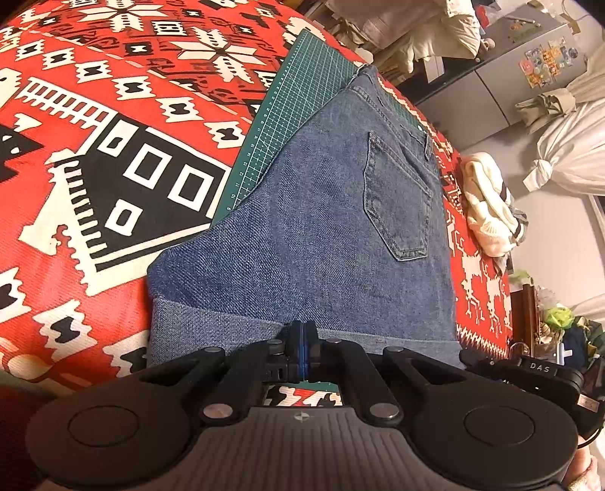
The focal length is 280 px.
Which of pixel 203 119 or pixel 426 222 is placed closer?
pixel 203 119

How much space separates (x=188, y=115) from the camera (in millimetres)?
178

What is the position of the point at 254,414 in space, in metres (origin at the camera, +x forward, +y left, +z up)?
(0.059, 0.011, -0.036)

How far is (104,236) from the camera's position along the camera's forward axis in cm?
12.9

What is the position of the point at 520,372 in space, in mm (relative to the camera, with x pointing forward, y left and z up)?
(196, -211, -105)

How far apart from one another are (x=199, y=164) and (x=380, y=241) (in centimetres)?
16.4

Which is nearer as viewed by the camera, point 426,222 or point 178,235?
point 178,235

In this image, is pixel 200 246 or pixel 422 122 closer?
pixel 200 246

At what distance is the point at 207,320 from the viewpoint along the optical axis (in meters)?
0.129

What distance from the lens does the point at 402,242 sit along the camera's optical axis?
10.34 inches

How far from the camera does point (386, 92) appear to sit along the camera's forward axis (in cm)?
40.0

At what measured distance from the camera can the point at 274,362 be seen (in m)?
0.103

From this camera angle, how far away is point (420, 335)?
0.252m

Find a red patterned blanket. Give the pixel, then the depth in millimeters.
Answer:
(94, 125), 133 millimeters

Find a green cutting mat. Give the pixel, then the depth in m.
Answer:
[302,87], 0.263 m

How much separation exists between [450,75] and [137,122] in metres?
1.839

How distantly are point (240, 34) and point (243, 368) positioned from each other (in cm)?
33.4

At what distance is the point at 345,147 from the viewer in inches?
9.63

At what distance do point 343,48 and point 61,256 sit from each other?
49.3 cm

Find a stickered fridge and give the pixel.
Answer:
(529, 68)
